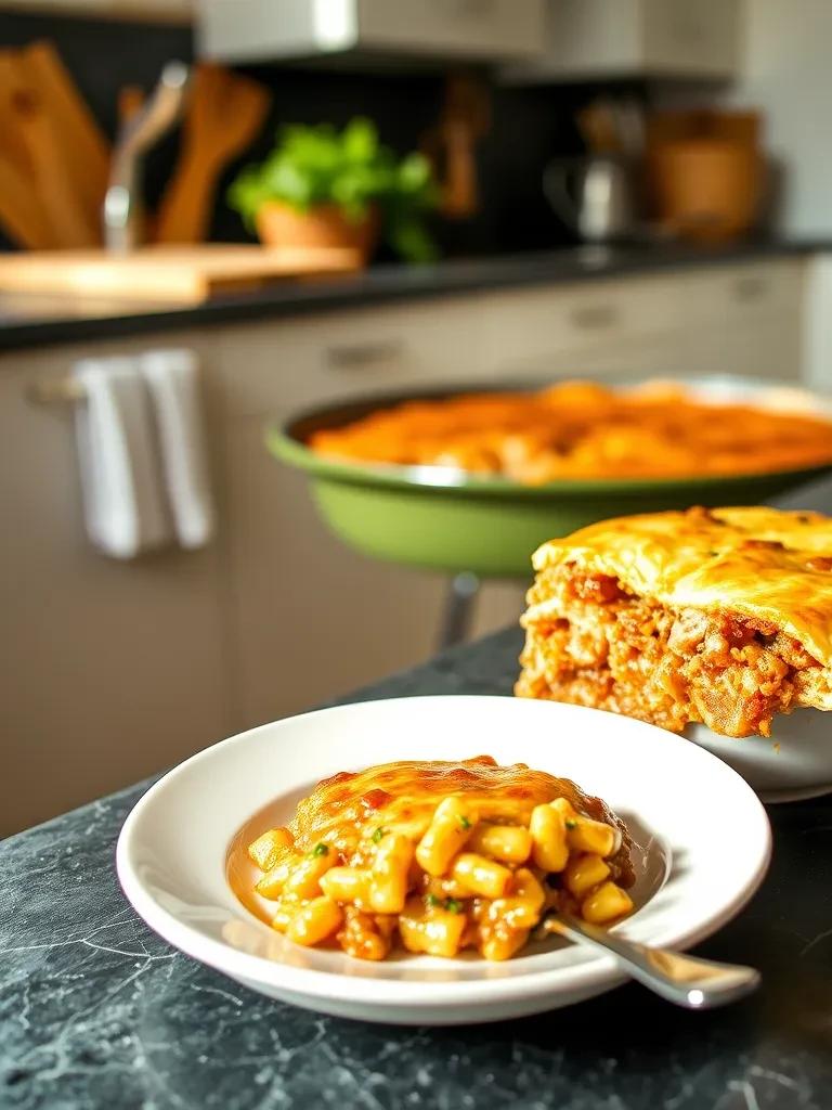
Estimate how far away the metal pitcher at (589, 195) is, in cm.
393.0
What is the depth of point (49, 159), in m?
2.93
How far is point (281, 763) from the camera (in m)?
0.56
